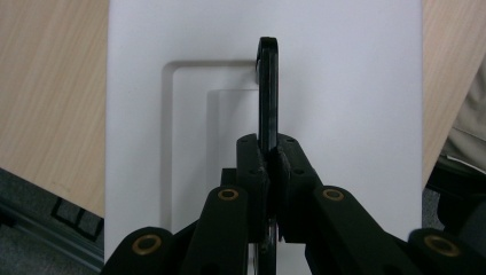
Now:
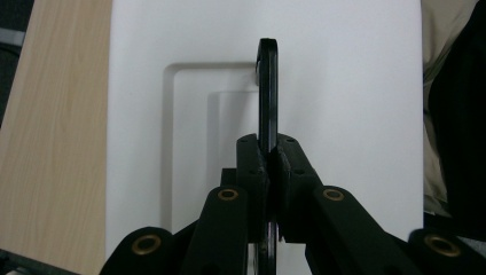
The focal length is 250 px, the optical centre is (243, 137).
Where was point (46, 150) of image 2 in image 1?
out of view
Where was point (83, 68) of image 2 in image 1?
out of view
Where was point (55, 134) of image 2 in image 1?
out of view
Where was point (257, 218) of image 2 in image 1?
on the gripper
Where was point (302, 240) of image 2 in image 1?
on the gripper
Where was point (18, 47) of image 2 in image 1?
out of view
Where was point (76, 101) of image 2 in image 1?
out of view
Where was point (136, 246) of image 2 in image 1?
on the gripper
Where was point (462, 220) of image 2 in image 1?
out of view
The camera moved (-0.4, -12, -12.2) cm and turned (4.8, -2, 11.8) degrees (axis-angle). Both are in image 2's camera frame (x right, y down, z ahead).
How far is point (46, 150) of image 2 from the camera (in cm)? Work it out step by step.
Match in image 1: out of view, so can't triangulate
Estimated depth ≈ 40.2 cm
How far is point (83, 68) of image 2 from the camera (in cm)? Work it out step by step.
Match in image 1: out of view, so can't triangulate
Estimated depth ≈ 40.2 cm
